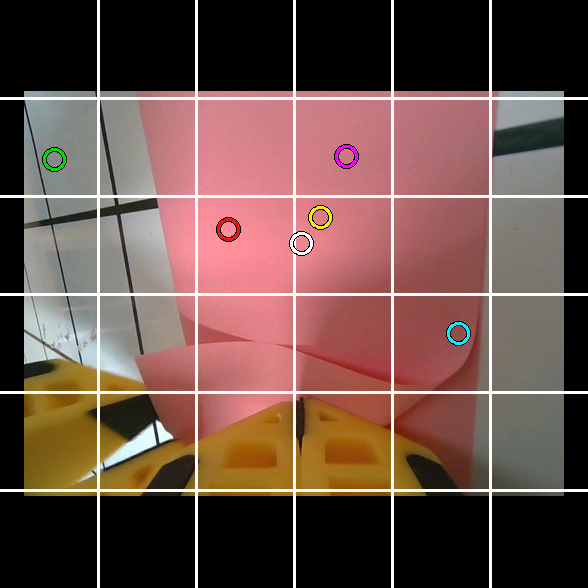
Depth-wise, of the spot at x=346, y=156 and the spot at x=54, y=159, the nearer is the spot at x=346, y=156.
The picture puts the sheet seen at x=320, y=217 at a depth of 7.8 centimetres.
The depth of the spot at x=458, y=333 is 6.4 centimetres.
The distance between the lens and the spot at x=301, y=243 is 8.3 centimetres.
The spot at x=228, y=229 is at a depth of 9.9 centimetres.
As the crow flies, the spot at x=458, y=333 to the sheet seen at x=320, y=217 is 3.9 centimetres.
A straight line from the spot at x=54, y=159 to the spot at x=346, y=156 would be 18.7 centimetres long.
